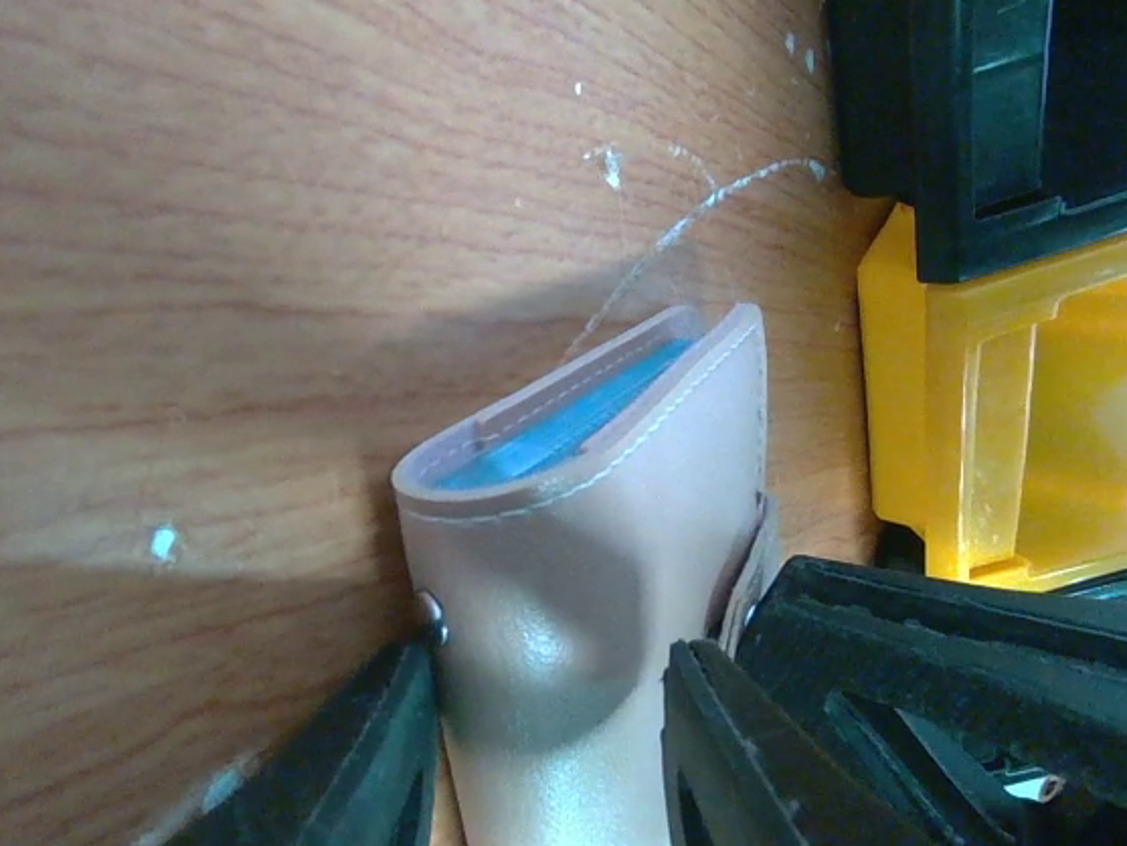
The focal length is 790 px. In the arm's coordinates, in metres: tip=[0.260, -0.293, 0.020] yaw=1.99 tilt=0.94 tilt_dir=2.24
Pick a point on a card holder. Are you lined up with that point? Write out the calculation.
Card holder: pixel (587, 521)
Going straight down, the gripper lands at: (544, 690)
Error right in the image: about 0.001 m
Error up in the image: about 0.022 m
Image right, in the arm's axes = (cos(yaw), sin(yaw)) = (cos(1.99), sin(1.99)) = (-0.407, 0.913)
Image up, in the arm's axes = (-sin(yaw), cos(yaw)) = (-0.913, -0.407)
Move = error right * image right + error up * image up = 0.001 * (-0.407, 0.913) + 0.022 * (-0.913, -0.407) = (-0.020, -0.008) m
Goal = tip + move = (0.260, -0.293) + (-0.020, -0.008) = (0.240, -0.301) m
Distance to move = sqrt((-0.020)^2 + (-0.008)^2) = 0.022 m
Lined up (within 0.02 m)? 0.022 >= 0.02, so no
